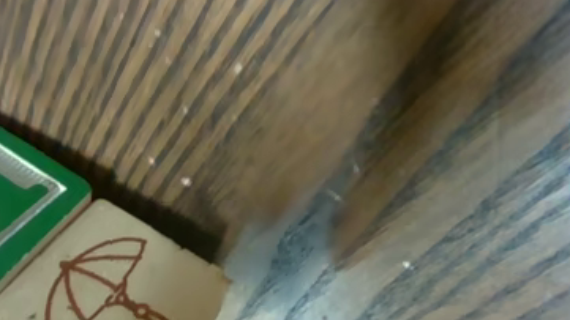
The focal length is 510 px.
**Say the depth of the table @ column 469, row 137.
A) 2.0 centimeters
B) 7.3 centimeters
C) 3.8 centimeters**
B)

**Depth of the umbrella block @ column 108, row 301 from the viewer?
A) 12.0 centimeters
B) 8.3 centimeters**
B)

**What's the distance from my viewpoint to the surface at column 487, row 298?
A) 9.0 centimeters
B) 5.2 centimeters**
A)

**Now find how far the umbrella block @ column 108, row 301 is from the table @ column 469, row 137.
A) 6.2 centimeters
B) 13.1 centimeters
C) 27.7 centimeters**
A)

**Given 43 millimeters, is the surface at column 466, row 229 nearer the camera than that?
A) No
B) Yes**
A)

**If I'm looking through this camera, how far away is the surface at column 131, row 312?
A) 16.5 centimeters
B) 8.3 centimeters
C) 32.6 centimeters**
B)

